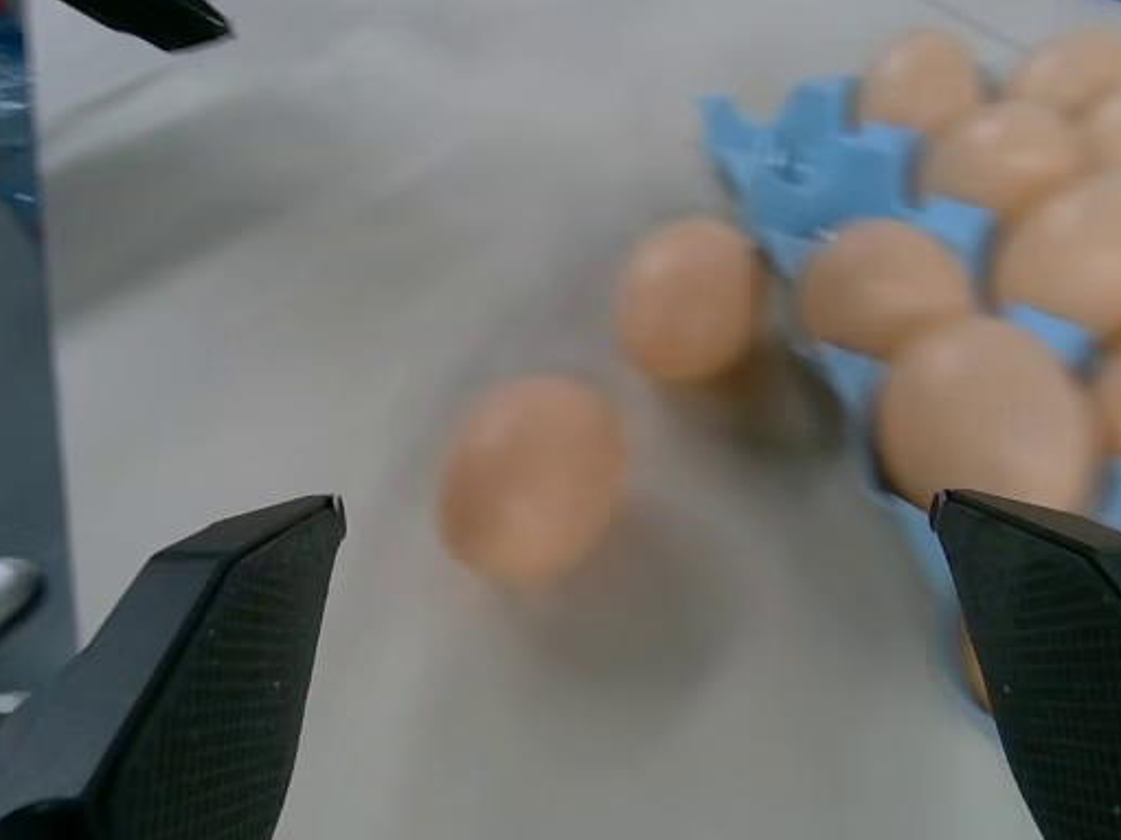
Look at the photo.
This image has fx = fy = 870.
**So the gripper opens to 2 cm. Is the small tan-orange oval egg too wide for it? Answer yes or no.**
yes

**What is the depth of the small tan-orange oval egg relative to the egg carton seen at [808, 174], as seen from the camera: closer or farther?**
closer

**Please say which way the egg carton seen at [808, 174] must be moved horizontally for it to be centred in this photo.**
left

